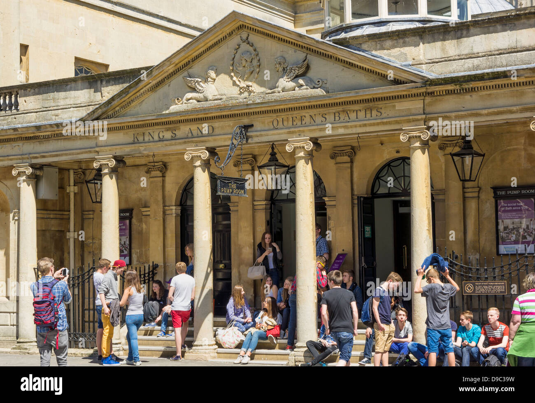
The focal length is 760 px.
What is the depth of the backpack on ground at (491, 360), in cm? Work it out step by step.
Opposite edges: (481, 364), (502, 364)
Actual size ≈ 31.1 cm
Size in pixels = 502 - 481 = 21 px
Depth = focal length · actual size / size in pixels = 760 · 31.1 / 21 = 1125.5 cm
